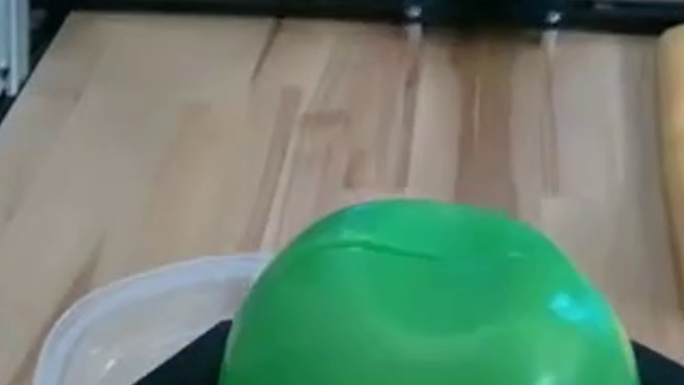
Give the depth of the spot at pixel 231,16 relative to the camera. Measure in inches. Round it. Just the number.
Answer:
24
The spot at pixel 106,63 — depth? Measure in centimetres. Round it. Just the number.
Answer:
57
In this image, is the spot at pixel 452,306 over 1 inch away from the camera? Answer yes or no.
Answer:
Yes
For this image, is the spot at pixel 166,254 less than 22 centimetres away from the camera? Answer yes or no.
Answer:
No
